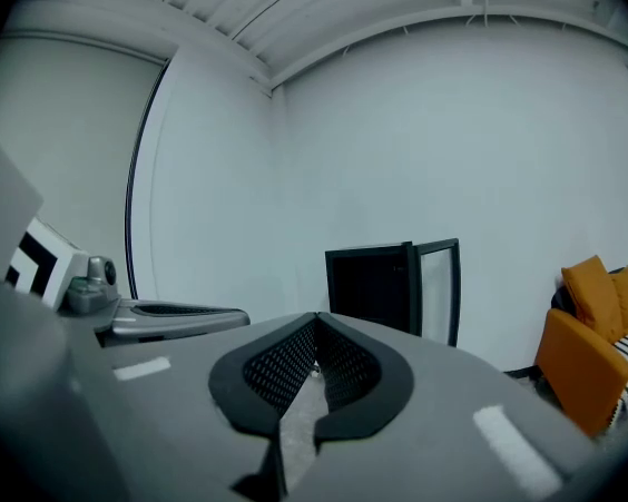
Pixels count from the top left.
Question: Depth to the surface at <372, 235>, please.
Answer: I'd say 104.0 cm.

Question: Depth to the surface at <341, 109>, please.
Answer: I'd say 103.2 cm.

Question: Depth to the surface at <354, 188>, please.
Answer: I'd say 106.6 cm.

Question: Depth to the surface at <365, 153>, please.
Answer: I'd say 99.2 cm.

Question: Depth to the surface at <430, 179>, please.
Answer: I'd say 81.3 cm.

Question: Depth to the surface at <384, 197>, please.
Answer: I'd say 97.2 cm.

